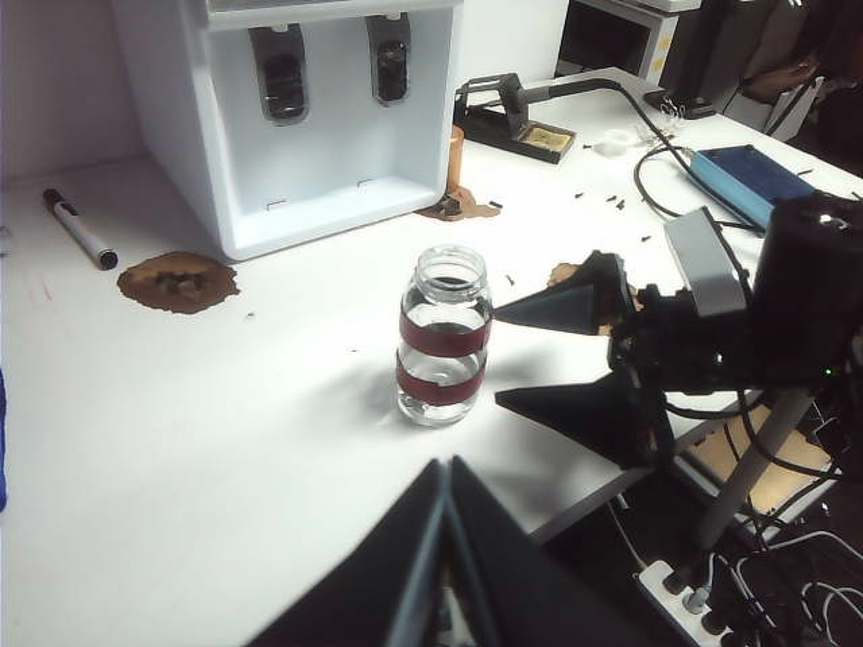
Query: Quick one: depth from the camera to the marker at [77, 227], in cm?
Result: 61 cm
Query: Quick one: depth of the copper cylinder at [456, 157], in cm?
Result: 70 cm
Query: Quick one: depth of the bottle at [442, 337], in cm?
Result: 39 cm
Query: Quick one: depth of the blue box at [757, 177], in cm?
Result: 73 cm
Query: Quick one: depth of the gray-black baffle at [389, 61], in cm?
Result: 55 cm
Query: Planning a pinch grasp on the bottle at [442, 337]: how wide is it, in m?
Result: 0.06 m
